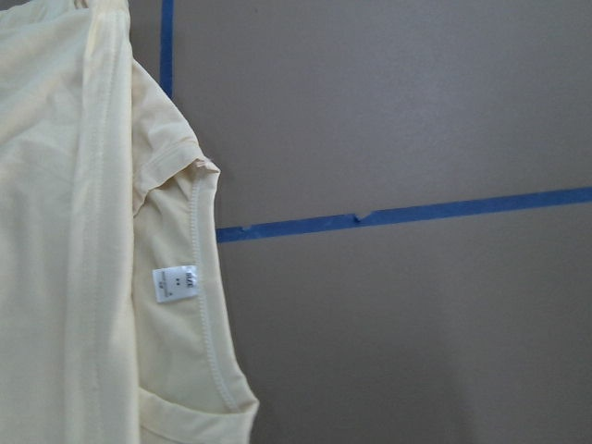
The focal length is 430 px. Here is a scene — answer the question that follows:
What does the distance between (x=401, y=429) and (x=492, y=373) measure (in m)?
0.059

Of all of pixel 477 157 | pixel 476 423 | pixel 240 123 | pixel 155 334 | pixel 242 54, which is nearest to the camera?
pixel 476 423

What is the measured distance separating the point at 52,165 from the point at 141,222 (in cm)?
8.8

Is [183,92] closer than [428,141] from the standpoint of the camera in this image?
No

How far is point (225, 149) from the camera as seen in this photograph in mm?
303

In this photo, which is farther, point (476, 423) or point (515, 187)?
point (515, 187)

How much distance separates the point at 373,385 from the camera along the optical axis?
239mm

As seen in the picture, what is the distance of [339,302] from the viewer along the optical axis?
25.6 centimetres

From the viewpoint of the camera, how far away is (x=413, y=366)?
242mm

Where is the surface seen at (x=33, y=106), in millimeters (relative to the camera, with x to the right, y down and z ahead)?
(-195, -84, 316)

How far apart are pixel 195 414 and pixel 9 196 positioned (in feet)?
0.683

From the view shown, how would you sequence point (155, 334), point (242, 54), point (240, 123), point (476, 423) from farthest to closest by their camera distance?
point (242, 54)
point (240, 123)
point (155, 334)
point (476, 423)

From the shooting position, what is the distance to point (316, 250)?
0.269 m

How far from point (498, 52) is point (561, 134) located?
0.075 m

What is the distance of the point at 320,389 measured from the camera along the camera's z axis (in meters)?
0.240

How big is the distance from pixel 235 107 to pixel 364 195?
11.7cm

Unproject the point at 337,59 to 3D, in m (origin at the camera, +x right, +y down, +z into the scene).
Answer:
(0.030, -0.120, 0.317)

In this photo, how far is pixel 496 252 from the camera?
25.9cm

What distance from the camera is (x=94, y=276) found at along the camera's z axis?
267 millimetres

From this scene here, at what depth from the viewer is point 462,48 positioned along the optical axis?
31.0 cm

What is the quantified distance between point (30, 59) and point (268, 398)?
0.302 m

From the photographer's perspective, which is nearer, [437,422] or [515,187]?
[437,422]

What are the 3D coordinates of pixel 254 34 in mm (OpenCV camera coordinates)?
(-33, -145, 333)
